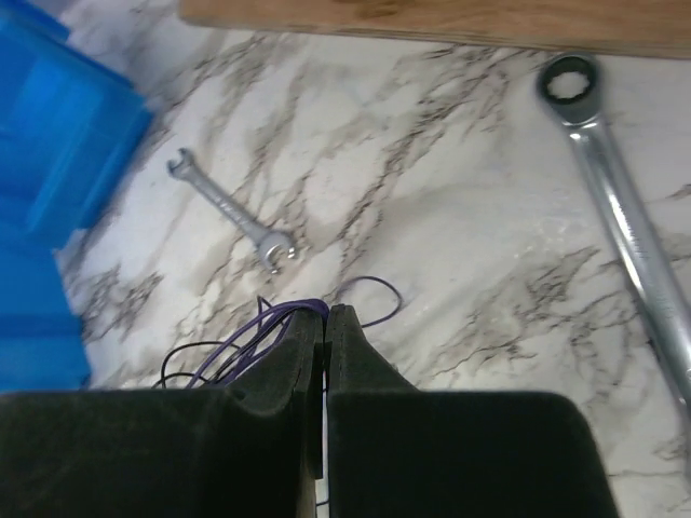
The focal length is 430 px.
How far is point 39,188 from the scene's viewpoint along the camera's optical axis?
0.40 metres

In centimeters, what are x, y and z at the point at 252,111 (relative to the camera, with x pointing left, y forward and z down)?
(7.3, 32.0, -11.3)

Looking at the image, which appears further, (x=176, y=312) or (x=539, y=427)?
(x=176, y=312)

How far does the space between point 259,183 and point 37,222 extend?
18.9cm

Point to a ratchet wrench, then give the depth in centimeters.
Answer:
(621, 216), 20.6 centimeters

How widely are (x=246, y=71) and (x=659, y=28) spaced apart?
0.26 meters

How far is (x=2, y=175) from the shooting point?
1.268 ft

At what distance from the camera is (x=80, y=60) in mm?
303

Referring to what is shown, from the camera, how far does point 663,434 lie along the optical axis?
195 mm

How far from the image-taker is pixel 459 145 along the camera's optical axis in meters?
0.25

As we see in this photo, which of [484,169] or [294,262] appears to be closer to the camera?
[484,169]

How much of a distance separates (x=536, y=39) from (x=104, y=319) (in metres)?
0.39

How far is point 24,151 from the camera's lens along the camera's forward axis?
44.3 cm

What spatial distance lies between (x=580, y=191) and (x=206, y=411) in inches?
9.17

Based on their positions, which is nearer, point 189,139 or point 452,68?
point 452,68

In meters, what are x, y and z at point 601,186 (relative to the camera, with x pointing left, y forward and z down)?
(-0.128, 0.211, -0.038)

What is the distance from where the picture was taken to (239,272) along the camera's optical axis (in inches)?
12.22

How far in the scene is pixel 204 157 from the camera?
1.105 feet
